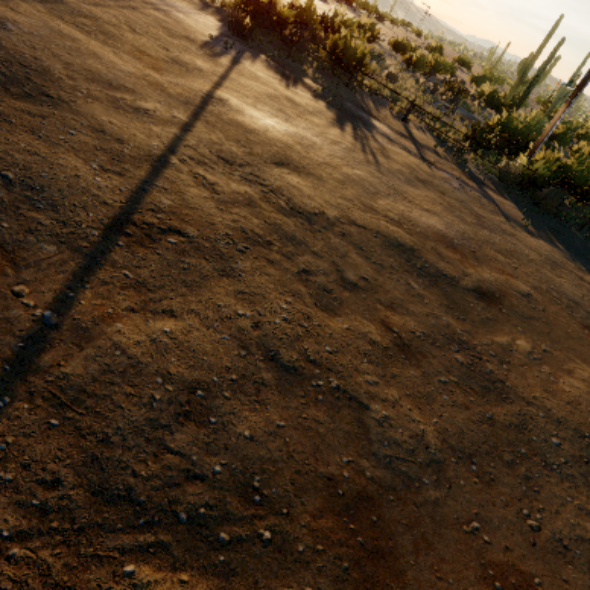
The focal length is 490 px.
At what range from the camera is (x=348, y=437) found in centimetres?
434

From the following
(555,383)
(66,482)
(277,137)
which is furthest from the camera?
(277,137)

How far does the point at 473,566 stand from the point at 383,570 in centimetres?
91

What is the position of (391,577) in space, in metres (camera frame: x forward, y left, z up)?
(3.41, -0.70, -2.06)

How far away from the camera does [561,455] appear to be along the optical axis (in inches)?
220

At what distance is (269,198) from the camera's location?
24.7ft

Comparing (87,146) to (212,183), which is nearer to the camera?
(87,146)

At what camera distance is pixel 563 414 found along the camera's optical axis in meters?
6.32

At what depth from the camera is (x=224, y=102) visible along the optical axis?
33.1 feet

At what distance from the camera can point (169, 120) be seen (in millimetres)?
8184

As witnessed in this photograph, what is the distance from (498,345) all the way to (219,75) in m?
8.80

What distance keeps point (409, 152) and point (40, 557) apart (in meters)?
14.4

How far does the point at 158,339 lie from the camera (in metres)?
4.20

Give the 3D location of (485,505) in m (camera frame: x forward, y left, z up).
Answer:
(4.43, -1.77, -1.97)

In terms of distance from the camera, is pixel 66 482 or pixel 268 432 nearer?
pixel 66 482

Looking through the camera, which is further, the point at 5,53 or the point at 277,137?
the point at 277,137

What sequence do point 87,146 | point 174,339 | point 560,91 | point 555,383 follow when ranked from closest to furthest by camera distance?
1. point 174,339
2. point 87,146
3. point 555,383
4. point 560,91

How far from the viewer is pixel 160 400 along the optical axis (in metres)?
3.70

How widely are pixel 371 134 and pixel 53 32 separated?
8.42 m

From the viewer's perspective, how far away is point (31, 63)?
7435 millimetres

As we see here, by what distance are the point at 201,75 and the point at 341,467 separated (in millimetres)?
9766

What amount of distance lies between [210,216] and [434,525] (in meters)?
4.38

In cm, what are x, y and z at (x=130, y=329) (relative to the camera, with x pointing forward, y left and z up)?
(417, 143, -31)
